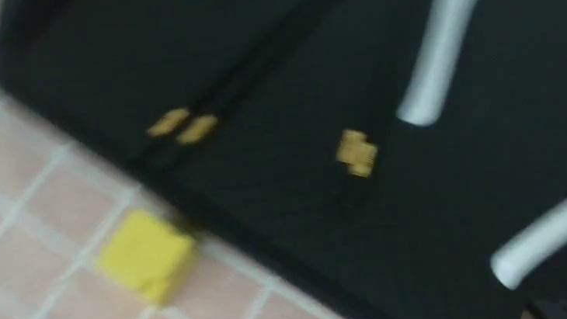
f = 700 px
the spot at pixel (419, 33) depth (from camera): 43 centimetres.
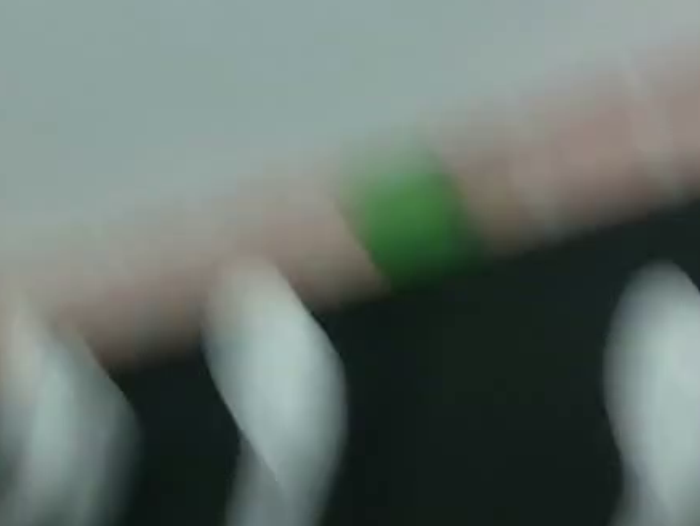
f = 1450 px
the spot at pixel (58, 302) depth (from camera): 59 centimetres.
